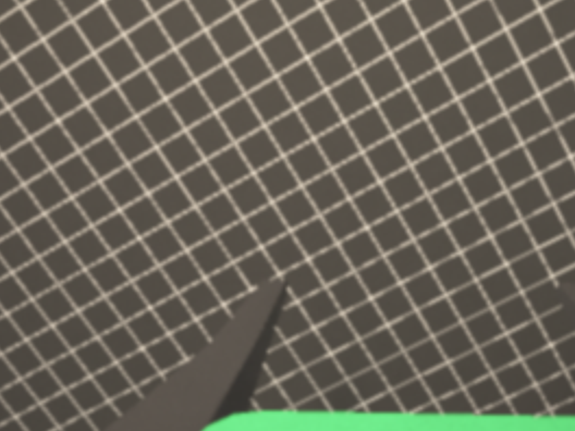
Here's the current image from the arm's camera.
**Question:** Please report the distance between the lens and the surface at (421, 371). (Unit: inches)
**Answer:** ~8.2 in

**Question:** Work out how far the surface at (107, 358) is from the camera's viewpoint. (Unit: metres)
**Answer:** ~0.227 m

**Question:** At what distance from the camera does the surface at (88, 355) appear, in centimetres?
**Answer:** ~22.8 cm

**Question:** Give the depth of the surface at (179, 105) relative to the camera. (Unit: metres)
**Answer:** ~0.193 m

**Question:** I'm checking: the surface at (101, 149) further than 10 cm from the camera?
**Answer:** yes

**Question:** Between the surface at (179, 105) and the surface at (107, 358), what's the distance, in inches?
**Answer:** ~3.9 in

